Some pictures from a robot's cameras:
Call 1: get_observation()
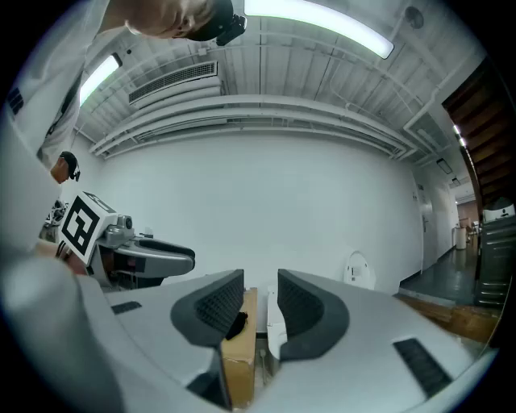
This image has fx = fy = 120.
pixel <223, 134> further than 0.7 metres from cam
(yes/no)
Yes.
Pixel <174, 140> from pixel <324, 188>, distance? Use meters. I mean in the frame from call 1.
2.22 metres.
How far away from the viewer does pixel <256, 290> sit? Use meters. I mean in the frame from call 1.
1.06 metres.
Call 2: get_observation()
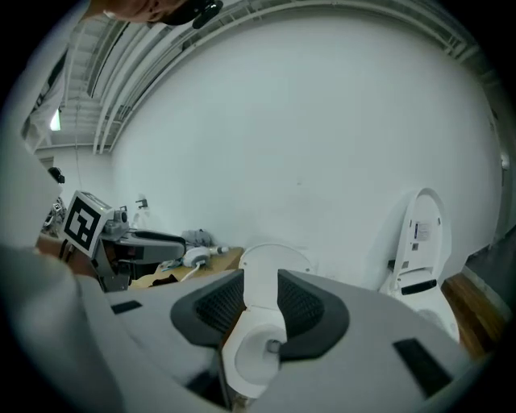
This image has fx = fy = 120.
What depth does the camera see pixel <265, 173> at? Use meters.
0.66 metres.
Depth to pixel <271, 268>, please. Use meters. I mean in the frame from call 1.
1.15 metres.
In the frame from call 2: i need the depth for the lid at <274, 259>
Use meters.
0.49 metres.
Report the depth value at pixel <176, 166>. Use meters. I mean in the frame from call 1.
1.39 metres.
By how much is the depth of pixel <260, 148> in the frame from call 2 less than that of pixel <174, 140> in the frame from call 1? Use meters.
0.85 metres.
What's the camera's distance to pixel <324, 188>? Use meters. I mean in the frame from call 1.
1.34 metres.
